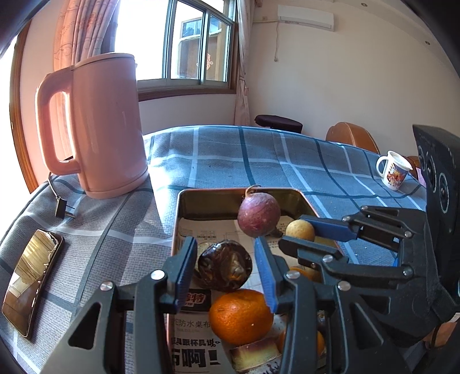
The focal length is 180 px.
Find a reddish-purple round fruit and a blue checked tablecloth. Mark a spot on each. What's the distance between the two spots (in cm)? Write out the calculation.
Reddish-purple round fruit: at (259, 214), depth ≈ 17.5 cm
Blue checked tablecloth: at (259, 155), depth ≈ 36.6 cm
Difference in the image plane ≈ 11.3 cm
Depth difference = 36.6 - 17.5 = 19.1 cm
Total distance = √(difference in the image plane² + depth difference²) = √(11.3² + 19.1²) = 22.2 cm
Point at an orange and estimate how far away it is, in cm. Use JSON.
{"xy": [241, 316], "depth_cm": 9.1}
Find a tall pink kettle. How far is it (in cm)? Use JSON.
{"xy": [101, 127], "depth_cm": 19.6}
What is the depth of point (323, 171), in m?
0.37
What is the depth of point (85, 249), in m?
0.15
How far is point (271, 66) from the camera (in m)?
1.91
